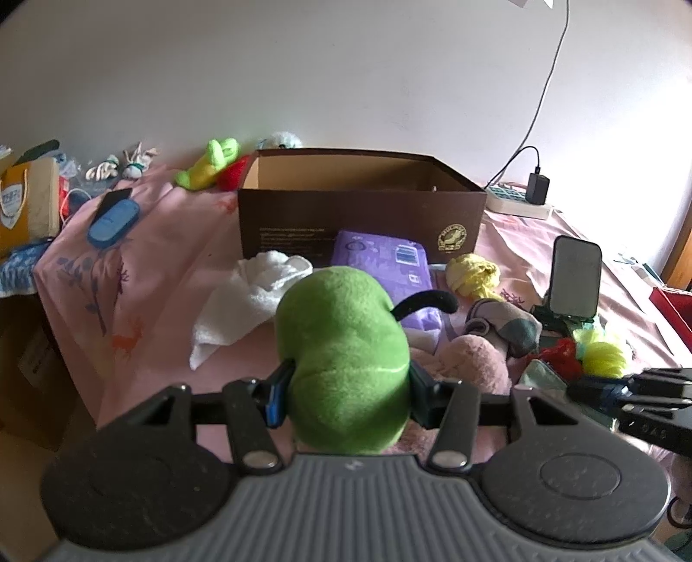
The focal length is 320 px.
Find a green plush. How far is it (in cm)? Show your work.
Pixel: (342, 346)
Endpoints: (294, 369), (409, 351)
Apparent size = √((409 − 294)² + (369 − 351)²) = 116 px
Physical size ≈ 4.4 cm
Distance = focal length × physical size / apparent size = 320 × 4.4 / 116 = 12.1 cm
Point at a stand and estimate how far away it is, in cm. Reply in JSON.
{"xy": [578, 281], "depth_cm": 28.2}
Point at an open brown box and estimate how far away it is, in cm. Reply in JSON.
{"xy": [359, 208], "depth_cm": 35.7}
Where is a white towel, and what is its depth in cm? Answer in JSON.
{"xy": [247, 298], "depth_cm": 26.6}
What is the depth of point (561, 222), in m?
0.648
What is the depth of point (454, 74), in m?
0.659
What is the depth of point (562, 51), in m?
0.582
